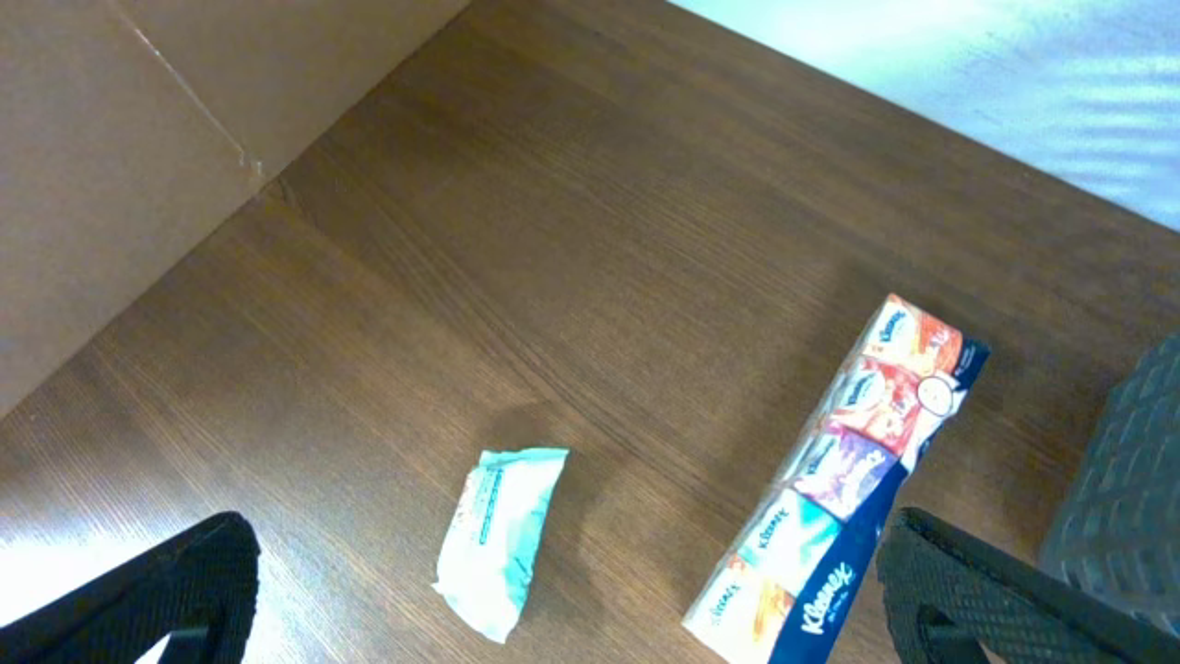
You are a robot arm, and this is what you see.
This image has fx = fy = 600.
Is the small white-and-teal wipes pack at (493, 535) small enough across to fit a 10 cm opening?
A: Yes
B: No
A: Yes
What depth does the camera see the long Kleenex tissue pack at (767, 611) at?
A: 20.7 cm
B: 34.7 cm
B: 34.7 cm
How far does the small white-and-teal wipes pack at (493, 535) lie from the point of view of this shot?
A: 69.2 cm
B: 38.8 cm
B: 38.8 cm
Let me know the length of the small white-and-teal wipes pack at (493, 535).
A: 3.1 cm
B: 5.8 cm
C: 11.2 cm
C: 11.2 cm
